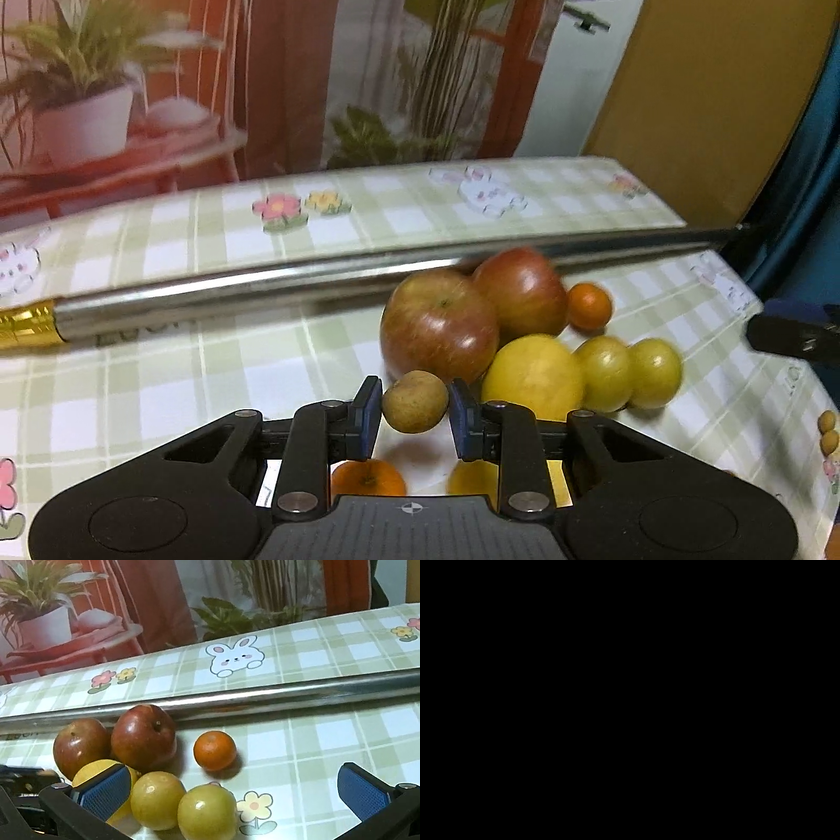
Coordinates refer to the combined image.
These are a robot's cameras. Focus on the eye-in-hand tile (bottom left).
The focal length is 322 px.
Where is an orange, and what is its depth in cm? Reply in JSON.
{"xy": [215, 750], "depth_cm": 26.8}
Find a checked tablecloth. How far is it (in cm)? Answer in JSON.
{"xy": [376, 734], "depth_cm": 27.1}
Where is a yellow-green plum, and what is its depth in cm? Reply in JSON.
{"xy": [206, 814], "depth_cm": 20.6}
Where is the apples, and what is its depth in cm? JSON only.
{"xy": [142, 736], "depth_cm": 26.6}
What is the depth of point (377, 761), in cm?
25.0
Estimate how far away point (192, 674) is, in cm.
40.6
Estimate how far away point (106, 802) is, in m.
0.11
